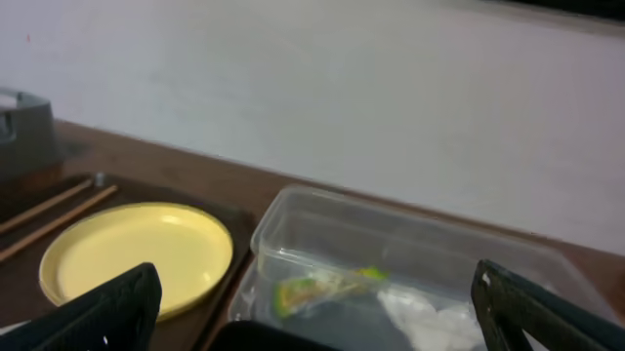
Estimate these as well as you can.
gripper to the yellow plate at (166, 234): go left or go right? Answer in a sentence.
To grasp the yellow plate at (166, 234), the jaws have to slide left.

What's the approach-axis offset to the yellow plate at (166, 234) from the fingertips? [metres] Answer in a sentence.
The gripper's remaining advance to be level with the yellow plate at (166, 234) is 0.262 m.

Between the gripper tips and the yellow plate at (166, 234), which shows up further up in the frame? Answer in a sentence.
The yellow plate at (166, 234) is further up in the frame.

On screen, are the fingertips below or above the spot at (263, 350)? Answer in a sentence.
In the image, the fingertips are above the spot at (263, 350).

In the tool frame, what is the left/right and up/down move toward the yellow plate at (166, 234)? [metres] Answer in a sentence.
To line the gripper up with the yellow plate at (166, 234) in its own frame, it should move 0.185 m to the left and 0.166 m down.

